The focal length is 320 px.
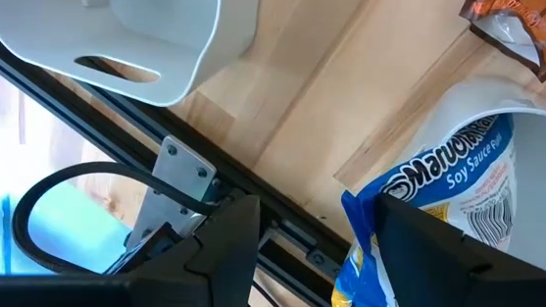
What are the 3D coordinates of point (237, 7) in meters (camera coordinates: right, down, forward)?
(-0.019, -0.081, 0.176)

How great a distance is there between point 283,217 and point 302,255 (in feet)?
0.18

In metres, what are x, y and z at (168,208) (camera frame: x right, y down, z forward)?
(-0.097, 0.051, 0.299)

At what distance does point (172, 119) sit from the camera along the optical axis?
0.28 m

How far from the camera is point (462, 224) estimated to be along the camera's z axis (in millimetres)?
122

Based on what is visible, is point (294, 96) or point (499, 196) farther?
point (294, 96)

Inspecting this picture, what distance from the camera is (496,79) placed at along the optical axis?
16.8 cm

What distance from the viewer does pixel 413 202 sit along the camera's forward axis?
11.2 centimetres

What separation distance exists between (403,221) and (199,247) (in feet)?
0.17

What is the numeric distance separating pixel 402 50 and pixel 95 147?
1.022ft

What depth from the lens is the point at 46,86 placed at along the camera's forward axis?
312mm

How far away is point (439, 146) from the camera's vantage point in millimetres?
124

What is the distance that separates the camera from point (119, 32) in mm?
241

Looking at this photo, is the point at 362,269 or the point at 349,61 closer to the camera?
the point at 362,269

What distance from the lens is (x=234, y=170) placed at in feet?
0.88

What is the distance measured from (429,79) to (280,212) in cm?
14.6

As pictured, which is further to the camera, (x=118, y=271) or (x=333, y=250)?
(x=333, y=250)

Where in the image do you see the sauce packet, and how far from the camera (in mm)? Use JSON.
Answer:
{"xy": [467, 176], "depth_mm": 128}
